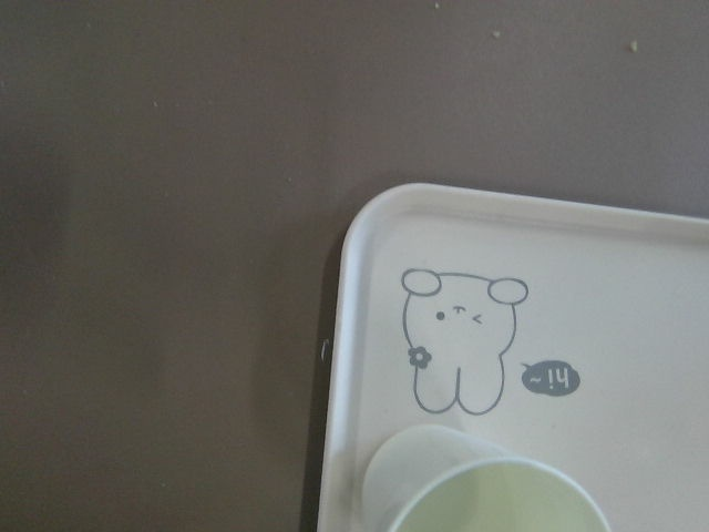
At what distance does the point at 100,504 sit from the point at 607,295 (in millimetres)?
245

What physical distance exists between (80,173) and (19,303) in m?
0.060

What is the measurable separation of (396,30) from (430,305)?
0.423 feet

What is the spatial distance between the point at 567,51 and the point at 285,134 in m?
0.145

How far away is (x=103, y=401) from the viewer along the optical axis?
0.216 meters

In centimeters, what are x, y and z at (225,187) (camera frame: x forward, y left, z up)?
(22.7, 5.7, 3.6)

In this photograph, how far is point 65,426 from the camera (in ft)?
0.701

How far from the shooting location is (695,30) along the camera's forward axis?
26.2cm

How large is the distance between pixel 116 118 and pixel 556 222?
205 mm

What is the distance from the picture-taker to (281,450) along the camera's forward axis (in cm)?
22.5

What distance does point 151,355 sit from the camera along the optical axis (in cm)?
22.0

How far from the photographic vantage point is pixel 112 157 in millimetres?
222

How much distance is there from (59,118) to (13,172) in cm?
3.0

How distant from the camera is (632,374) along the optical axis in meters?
0.247

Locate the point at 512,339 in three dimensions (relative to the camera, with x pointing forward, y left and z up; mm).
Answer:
(240, -73, -33)

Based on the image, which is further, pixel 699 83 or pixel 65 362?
pixel 699 83

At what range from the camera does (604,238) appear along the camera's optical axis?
249mm

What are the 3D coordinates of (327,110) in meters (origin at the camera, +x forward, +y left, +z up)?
(0.235, 0.013, 0.072)

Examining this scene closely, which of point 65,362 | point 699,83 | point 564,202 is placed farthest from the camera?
point 699,83

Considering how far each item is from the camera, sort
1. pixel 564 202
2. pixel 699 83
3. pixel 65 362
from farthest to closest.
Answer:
pixel 699 83 → pixel 564 202 → pixel 65 362

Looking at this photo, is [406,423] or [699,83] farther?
[699,83]

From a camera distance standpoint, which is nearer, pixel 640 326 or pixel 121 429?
pixel 121 429

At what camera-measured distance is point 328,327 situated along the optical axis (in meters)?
0.230
